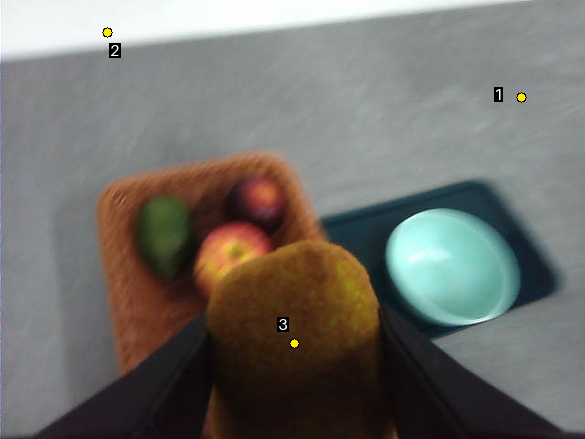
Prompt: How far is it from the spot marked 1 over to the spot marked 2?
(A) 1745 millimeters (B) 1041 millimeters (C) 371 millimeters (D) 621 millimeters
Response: (D) 621 millimeters

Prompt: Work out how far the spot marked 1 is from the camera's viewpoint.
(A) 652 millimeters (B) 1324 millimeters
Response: (A) 652 millimeters

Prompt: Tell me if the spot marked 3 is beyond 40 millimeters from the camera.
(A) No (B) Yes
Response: (B) Yes

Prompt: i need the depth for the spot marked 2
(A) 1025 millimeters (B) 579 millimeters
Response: (B) 579 millimeters

